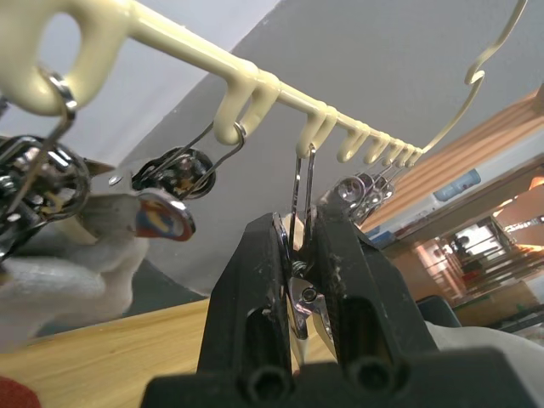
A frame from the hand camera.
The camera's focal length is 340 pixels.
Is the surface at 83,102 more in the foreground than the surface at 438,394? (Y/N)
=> N
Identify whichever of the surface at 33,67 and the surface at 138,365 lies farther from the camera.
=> the surface at 138,365
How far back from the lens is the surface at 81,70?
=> 7.3 centimetres
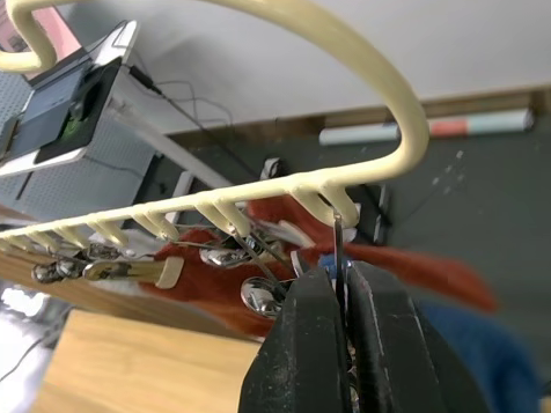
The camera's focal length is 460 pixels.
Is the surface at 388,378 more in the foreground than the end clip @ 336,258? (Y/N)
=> Y
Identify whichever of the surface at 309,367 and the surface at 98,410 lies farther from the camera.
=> the surface at 98,410
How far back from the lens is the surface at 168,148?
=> 127.0 centimetres
